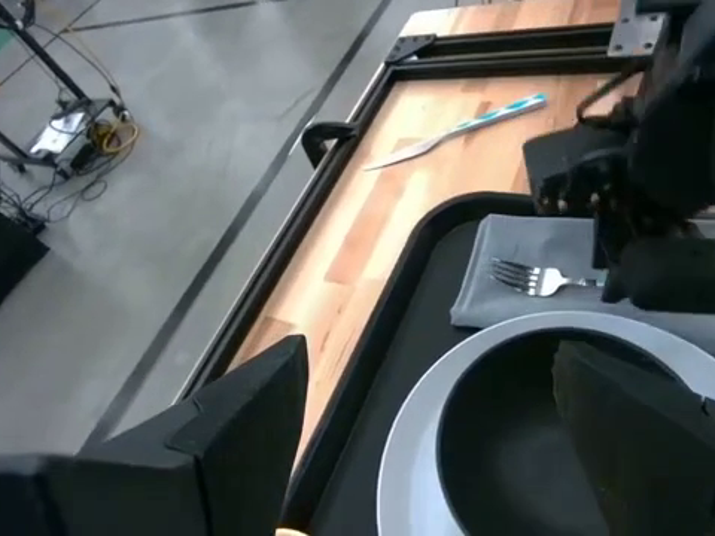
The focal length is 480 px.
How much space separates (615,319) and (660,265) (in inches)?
5.30

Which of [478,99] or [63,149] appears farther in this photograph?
[63,149]

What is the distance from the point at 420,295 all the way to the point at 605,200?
0.685ft

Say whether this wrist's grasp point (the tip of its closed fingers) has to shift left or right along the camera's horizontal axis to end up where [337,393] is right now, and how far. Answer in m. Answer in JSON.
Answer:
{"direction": "left", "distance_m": 0.033}

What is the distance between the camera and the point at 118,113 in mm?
3000

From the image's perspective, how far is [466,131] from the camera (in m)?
0.572

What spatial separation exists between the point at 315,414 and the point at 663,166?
0.327 metres

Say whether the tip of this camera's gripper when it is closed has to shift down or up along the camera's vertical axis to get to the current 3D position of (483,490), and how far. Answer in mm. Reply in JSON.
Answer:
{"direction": "down", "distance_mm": 126}

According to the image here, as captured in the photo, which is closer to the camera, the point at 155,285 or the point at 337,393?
the point at 337,393

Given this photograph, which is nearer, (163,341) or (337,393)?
(337,393)

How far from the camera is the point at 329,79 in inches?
97.83

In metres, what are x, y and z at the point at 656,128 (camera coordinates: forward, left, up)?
(0.203, -0.131, 0.061)

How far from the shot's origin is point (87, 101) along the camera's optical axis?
2.972 m

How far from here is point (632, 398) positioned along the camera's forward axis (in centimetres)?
7.3

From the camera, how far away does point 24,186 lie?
2.931m

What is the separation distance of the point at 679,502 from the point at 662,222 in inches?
9.62

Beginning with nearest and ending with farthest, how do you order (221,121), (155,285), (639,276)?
(639,276) → (155,285) → (221,121)

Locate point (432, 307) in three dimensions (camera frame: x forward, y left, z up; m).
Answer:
(0.445, -0.070, -0.037)

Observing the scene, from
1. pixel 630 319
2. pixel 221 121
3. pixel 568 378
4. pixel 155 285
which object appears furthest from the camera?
pixel 221 121

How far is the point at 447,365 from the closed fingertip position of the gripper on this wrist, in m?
0.295

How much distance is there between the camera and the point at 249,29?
328.3cm

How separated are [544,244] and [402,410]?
197 millimetres

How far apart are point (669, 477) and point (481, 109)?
0.579 meters

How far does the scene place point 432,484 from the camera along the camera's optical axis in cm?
34.2

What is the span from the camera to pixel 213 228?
6.829ft

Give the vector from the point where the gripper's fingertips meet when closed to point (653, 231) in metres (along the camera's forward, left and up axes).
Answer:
(0.156, -0.152, 0.041)

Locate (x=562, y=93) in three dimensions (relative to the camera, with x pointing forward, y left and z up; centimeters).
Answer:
(55.2, -24.1, 20.6)
